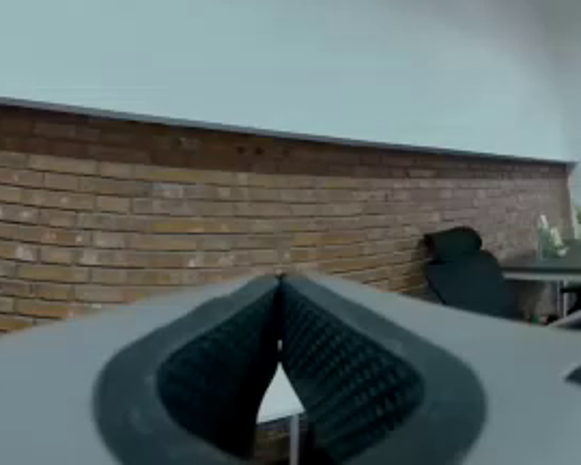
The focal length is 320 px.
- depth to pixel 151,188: 104.9 cm
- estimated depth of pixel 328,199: 136.6 cm
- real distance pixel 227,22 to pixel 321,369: 121.0 cm
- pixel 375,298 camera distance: 10.3 cm
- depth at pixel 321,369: 10.2 cm
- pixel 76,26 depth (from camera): 75.8 cm
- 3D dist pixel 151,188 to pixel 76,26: 59.4 cm
